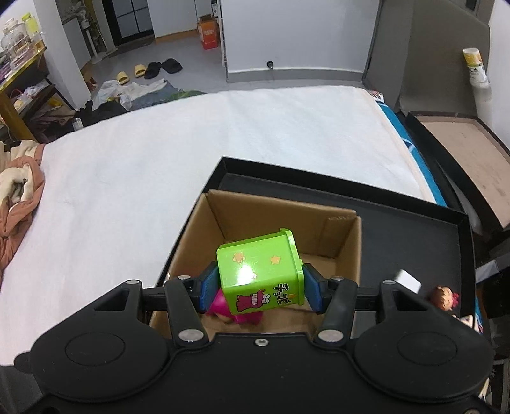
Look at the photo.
Is the green pot at (261,270) too broad to fit between fingers with a 3.3 cm opening?
yes
with the green pot at (261,270) as reference, is the cardboard box at (207,24) up or down in the image
up
Is the green pot at (261,270) at a smaller or larger distance from the camera than the cardboard box at (207,24)? Say closer or farther.
closer
